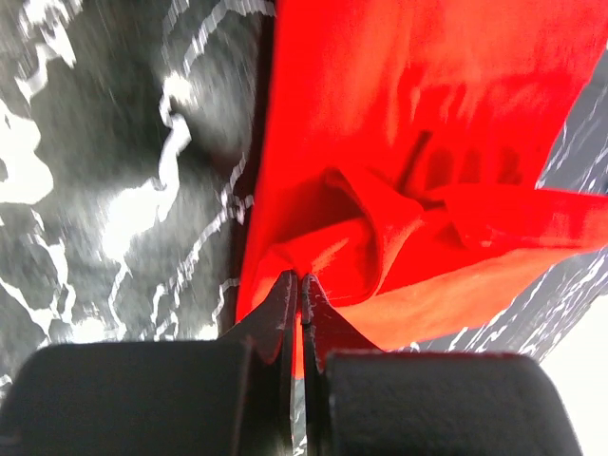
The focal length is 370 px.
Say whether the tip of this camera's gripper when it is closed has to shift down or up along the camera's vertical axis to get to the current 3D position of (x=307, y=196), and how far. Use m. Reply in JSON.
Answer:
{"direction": "up", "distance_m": 0.036}

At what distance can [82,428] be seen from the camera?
0.030 metres

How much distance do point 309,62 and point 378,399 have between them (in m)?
0.145

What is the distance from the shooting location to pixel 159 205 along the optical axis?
0.543 ft

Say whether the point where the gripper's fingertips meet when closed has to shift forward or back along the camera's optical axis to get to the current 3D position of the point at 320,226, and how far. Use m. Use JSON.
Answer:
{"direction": "forward", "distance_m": 0.037}

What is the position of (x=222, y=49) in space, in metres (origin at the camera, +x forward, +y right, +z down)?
(0.144, -0.032, -0.071)

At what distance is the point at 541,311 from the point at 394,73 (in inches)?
17.09

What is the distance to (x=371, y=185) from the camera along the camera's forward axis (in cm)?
17.8

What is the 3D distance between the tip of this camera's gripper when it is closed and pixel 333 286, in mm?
23

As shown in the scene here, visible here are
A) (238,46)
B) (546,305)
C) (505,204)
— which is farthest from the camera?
(546,305)

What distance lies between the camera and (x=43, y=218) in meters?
0.146

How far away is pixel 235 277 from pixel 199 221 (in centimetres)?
4.4

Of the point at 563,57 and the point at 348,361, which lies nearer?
the point at 348,361

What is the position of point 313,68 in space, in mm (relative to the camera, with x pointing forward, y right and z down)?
(152, 3, -67)

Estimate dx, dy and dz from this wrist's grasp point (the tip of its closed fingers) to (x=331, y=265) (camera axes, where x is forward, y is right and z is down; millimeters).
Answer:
(14, 13, -4)

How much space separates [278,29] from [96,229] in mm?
112

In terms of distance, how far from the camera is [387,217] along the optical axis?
167 mm

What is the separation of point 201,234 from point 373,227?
8.4 cm

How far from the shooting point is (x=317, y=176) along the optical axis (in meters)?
0.175

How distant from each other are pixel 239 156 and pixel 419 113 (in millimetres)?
96

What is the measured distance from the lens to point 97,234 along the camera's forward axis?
15.9 cm

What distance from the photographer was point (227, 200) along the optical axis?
7.10 inches

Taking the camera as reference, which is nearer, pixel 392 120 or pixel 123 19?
pixel 123 19

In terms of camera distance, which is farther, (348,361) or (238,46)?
(238,46)

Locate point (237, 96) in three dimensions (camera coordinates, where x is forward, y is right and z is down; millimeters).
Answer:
(157, -29, -57)

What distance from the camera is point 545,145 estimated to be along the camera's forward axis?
253 mm

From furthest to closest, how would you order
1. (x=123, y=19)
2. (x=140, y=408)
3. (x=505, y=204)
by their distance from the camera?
(x=505, y=204) → (x=123, y=19) → (x=140, y=408)
